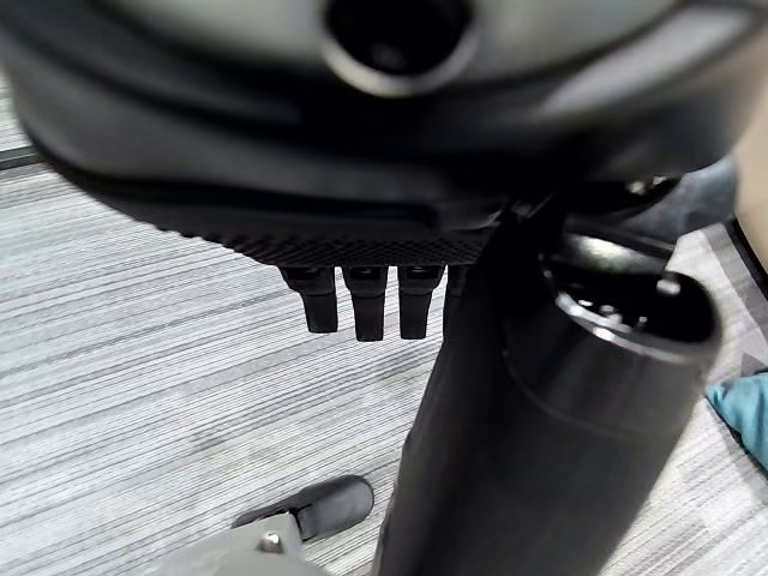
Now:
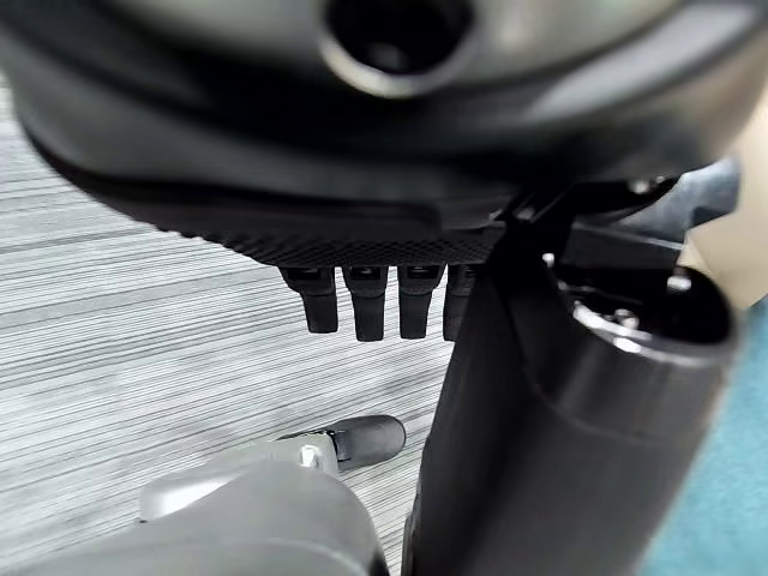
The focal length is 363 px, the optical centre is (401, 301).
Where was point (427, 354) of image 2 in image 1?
hidden
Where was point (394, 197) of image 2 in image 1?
on the gripper
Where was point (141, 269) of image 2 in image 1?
hidden
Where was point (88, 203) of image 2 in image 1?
hidden
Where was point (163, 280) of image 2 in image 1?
hidden
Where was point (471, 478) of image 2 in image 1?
on the gripper
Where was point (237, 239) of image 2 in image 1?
on the gripper
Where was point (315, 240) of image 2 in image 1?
on the gripper
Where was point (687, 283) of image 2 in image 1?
on the gripper
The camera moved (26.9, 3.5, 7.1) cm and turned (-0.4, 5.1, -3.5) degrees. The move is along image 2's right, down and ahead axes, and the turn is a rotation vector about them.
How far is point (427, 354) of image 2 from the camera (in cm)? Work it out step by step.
Match in image 1: hidden, so can't triangulate
Depth by eye ≈ 64.6 cm
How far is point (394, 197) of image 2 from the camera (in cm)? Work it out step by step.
Match in image 1: it moves with the camera, so can't triangulate
Depth by eye ≈ 5.9 cm
